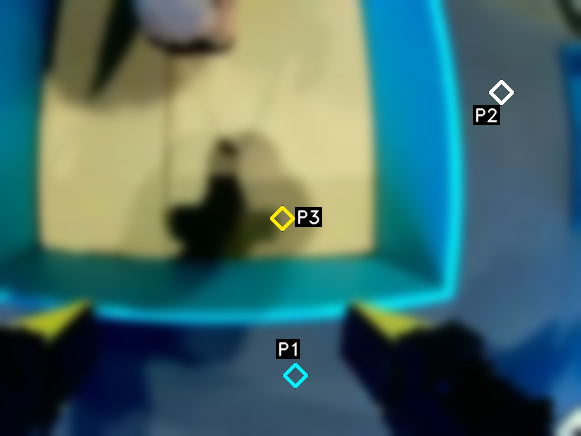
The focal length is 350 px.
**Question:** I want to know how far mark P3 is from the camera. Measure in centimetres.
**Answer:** 34.9 cm, roughly.

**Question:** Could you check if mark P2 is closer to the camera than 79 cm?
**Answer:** Yes.

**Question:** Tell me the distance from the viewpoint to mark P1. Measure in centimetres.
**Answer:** Depth: 37.7 cm.

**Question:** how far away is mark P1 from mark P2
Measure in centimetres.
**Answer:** The distance is about 44.6 cm.

